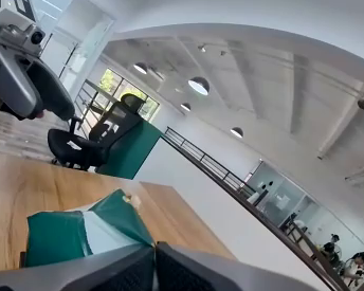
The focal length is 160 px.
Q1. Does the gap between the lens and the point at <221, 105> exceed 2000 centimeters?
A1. no

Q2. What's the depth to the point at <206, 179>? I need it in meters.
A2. approx. 0.960 meters

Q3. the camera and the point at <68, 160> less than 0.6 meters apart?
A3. no

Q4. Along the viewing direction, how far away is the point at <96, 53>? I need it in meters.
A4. approx. 2.842 meters

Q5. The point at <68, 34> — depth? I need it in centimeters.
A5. approx. 344.2 centimeters

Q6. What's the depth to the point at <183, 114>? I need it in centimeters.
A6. approx. 718.5 centimeters

